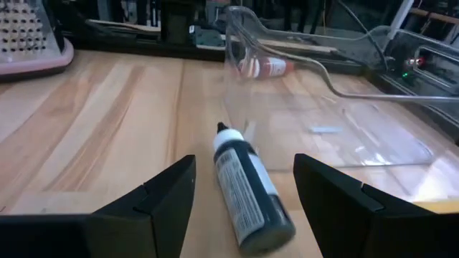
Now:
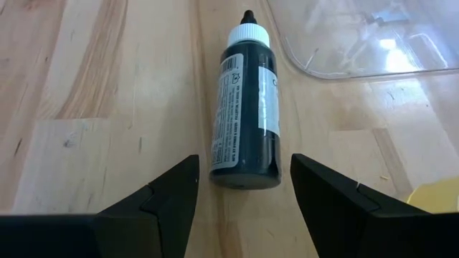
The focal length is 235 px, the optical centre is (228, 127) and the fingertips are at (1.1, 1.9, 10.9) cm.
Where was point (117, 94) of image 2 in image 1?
[100, 175]
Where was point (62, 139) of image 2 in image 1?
[41, 206]
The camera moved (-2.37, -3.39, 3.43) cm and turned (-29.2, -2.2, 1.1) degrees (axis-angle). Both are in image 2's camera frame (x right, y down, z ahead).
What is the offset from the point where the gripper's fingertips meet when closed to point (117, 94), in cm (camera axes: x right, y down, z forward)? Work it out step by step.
Same point in image 1: (100, 175)
Lens distortion: small
Corrected for the turn = (100, 175) rotated by (29.2, 2.2, -1.1) degrees = (108, 55)
Parallax in y = 55 − 94 = -39 px
Pixels from centre = 55 − 127 = -72 px
Depth = (focal length × move down − pixels from centre × move ahead) / parallax = (235 × (-3.39) − (-72) × 3.43) / (-39) = (-796.65 − (-246.96)) / (-39) = -549.69 / (-39) = 14.1 cm
Right of the camera = (x − centre x) × depth / focal length = (117 − 228) × 14.1 / 235 = -6.7 cm
Down from the camera = (y − centre y) × depth / focal length = (94 − 127) × 14.1 / 235 = -2.0 cm
Offset = (right, down, depth) − fingertips = (-6.7, -2.0, 14.1) − (1.1, 1.9, 10.9) = (-7.8, -3.9, 3.2) cm
Between the fingers? no
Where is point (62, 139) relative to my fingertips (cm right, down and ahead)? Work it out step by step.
Same point in image 1: (41, 206)
Lens distortion: small
Corrected for the turn = (41, 206) rotated by (29.2, 2.2, -1.1) degrees = (62, 86)
Parallax in y = 86 − 139 = -53 px
Pixels from centre = 86 − 127 = -41 px
Depth = (focal length × move down − pixels from centre × move ahead) / parallax = (235 × (-3.39) − (-41) × 3.43) / (-53) = (-796.65 − (-140.63)) / (-53) = -656.02 / (-53) = 12.4 cm
Right of the camera = (x − centre x) × depth / focal length = (62 − 228) × 12.4 / 235 = -8.8 cm
Down from the camera = (y − centre y) × depth / focal length = (139 − 127) × 12.4 / 235 = 0.6 cm
Offset = (right, down, depth) − fingertips = (-8.8, 0.6, 12.4) − (1.1, 1.9, 10.9) = (-9.9, -1.3, 1.5) cm
Between the fingers? no
